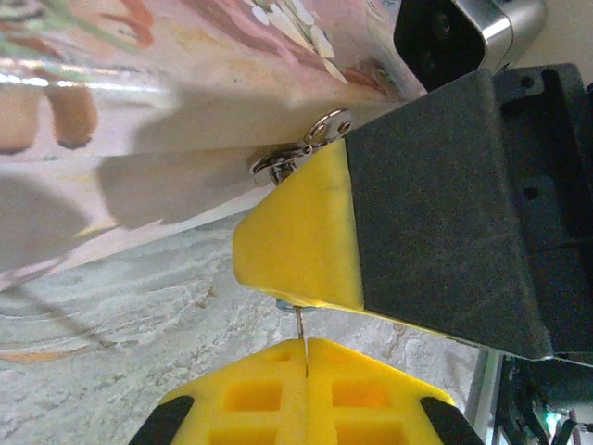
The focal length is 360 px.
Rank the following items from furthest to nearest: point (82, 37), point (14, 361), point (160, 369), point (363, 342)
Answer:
1. point (363, 342)
2. point (160, 369)
3. point (14, 361)
4. point (82, 37)

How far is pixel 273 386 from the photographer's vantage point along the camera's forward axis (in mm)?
70

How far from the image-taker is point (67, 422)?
0.101 metres

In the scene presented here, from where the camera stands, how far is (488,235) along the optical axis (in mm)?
70

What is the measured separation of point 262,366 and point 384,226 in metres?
0.038

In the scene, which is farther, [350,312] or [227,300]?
[350,312]

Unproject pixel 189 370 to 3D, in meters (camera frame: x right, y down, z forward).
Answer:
(-0.041, 0.054, 0.132)

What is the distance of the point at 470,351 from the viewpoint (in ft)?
1.026

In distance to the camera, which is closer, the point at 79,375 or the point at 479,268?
the point at 479,268

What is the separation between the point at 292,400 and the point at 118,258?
0.313 ft

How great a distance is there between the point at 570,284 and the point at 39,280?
140 mm

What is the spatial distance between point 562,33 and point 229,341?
15.9 cm

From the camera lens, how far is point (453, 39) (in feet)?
0.380

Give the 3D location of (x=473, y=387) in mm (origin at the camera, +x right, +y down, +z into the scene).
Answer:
(140, 133, 292)

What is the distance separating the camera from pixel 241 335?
155mm

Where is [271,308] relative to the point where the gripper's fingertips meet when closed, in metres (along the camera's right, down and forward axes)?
(-0.015, 0.006, 0.080)

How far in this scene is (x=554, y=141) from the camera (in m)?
0.080

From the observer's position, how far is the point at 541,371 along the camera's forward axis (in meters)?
0.346

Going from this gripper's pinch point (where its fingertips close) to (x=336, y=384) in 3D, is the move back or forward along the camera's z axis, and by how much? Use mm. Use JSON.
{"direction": "back", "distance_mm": 23}

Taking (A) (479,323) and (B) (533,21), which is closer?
(A) (479,323)

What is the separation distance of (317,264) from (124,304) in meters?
0.081

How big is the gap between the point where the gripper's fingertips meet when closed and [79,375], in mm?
70

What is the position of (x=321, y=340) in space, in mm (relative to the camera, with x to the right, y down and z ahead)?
(5, 28, 87)

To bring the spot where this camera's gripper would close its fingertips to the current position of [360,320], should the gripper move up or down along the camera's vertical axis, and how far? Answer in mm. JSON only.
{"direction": "down", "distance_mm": 24}

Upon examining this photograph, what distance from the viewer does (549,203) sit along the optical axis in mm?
77

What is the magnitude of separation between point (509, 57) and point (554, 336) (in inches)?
3.61

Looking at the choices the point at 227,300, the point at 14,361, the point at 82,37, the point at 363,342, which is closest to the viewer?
the point at 82,37
